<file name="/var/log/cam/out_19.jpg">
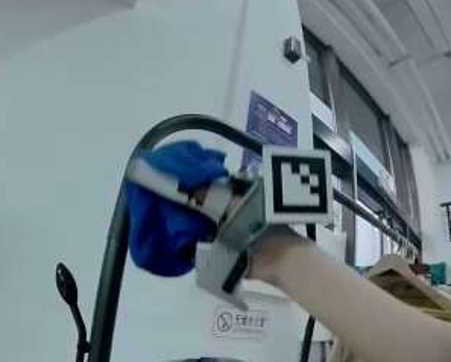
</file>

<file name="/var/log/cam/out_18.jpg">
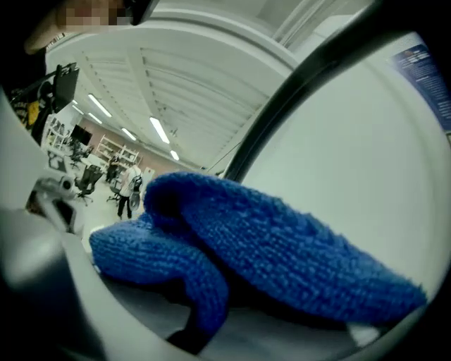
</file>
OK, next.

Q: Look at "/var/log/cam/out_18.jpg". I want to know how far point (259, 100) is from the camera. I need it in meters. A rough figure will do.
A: 1.05 m.
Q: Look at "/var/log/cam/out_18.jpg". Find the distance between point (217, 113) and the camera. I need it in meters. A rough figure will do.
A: 1.53 m.
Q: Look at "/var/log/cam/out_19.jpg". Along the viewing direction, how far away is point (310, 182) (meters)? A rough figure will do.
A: 0.20 m.
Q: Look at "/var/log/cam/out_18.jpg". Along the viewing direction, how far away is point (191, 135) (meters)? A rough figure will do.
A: 2.55 m.
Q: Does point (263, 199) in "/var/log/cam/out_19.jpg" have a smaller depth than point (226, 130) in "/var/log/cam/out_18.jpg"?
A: Yes.
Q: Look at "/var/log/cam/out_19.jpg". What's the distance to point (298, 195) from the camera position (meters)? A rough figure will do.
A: 0.19 m.
